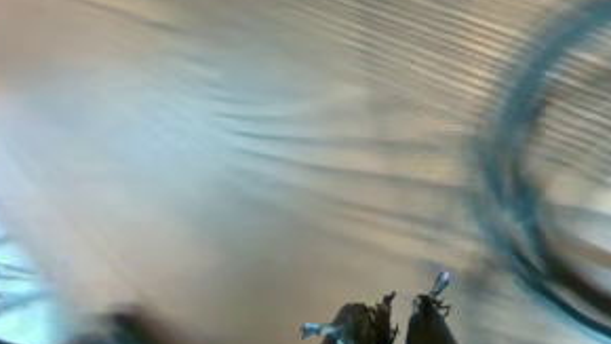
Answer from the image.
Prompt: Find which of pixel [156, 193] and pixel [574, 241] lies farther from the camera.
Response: Pixel [156, 193].

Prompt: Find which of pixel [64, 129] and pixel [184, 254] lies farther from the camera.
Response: Pixel [64, 129].

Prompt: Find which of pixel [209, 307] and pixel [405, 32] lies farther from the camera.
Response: Pixel [209, 307].

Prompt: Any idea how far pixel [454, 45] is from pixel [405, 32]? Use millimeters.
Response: 22 mm.

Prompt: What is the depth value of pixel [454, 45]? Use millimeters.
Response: 225 mm.

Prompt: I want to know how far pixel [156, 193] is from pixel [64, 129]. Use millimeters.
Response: 114 mm.

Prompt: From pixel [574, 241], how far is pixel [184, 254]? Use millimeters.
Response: 238 mm.

